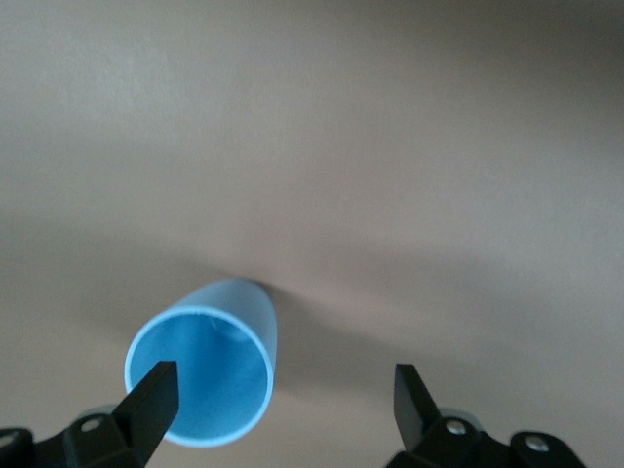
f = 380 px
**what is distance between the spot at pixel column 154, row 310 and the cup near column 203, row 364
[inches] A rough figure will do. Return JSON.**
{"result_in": 3}

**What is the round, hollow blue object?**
A plain blue cup

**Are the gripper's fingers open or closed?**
The gripper's fingers are open, with a wide gap between them.

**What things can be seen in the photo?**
A light blue cup and two black gripper fingers are in view, against a plain greyish-beige surface.

